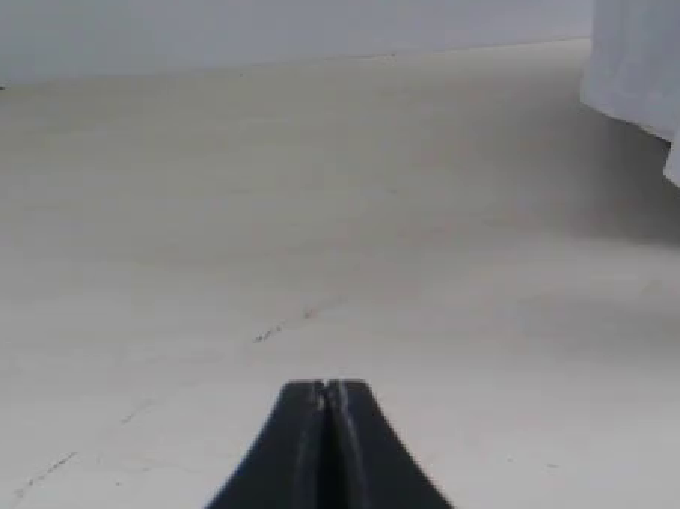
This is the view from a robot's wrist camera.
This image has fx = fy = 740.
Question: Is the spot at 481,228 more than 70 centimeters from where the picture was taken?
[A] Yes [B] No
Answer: [B] No

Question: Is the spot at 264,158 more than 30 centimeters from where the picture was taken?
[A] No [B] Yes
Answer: [B] Yes

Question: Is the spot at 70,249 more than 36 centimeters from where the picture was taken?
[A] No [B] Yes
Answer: [B] Yes

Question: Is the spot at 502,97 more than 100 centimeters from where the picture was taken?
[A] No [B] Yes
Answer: [A] No

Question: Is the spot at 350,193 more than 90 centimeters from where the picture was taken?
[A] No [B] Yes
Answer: [A] No

